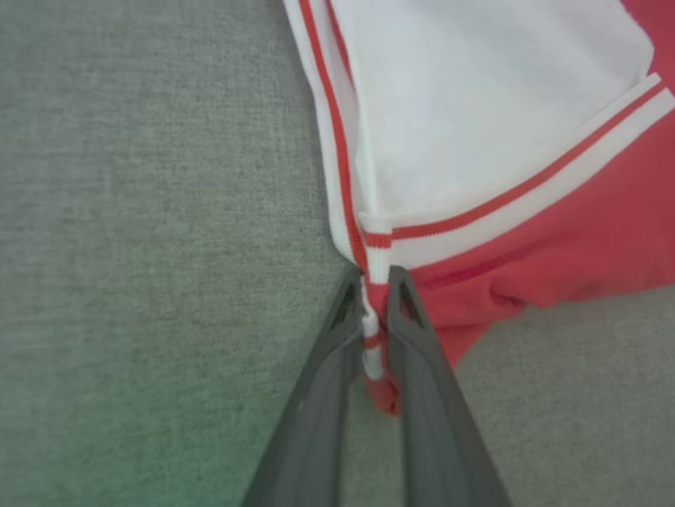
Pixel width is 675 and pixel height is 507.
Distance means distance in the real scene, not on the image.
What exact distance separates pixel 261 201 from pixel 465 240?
0.06 metres

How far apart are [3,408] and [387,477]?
3.83 inches

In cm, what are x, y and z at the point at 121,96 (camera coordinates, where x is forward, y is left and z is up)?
(10.1, 6.0, 4.4)

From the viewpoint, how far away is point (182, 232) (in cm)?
9.5

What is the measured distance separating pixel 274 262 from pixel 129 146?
0.164 feet

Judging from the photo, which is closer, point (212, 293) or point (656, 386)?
point (212, 293)

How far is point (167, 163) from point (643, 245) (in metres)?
0.17

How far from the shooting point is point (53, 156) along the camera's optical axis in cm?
9.4

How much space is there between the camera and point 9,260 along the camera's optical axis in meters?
0.09

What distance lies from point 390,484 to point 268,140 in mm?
106

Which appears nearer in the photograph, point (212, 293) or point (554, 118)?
point (212, 293)

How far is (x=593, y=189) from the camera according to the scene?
11.8 cm

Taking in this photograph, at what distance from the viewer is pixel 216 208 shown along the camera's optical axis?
0.321ft

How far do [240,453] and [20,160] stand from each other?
9.5 centimetres

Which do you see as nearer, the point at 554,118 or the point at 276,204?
the point at 276,204

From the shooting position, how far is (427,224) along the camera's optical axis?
10.5cm

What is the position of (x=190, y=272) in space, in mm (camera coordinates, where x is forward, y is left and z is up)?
(93, 39, -5)

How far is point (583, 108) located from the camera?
0.410 ft

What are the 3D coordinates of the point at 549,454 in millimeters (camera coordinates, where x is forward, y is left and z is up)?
(102, -71, -67)

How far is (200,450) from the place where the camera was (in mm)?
87

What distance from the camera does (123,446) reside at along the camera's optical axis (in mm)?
84
